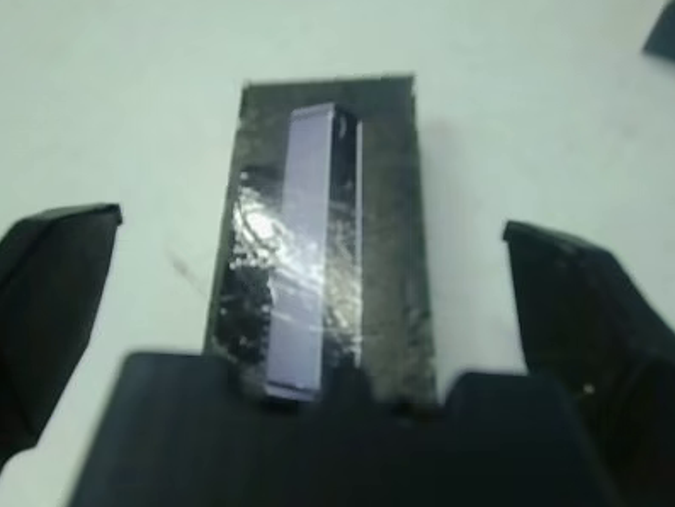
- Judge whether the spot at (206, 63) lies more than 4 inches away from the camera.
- yes
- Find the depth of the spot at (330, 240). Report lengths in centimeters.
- The spot at (330, 240) sits about 12.9 centimeters away.
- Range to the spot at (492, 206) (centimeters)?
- Approximately 16.1 centimeters.
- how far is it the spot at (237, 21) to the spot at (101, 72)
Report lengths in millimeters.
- They're about 61 millimeters apart.
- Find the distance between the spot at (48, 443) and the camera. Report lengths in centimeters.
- Maybe 13.2 centimeters.
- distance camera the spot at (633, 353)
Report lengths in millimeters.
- Roughly 70 millimeters from the viewpoint.
